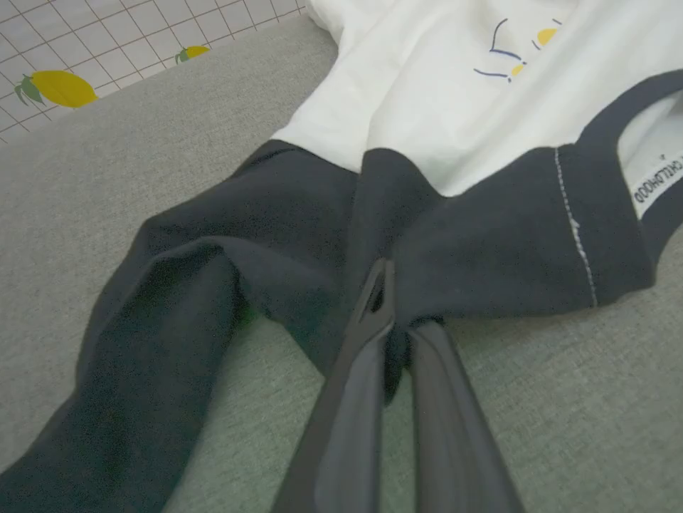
Which is closer: the point at (504,392), the point at (98,274)?
Answer:
point at (504,392)
Report the depth value at the point at (329,58). Measure in centimeters.
Answer:
21.5
What is the distance between the camera and the point at (679,301)? Measure in centimeters.
Answer:
10.4
Tell me the distance from the camera to the point at (351,125). Measure in centimeters.
Answer:
18.2
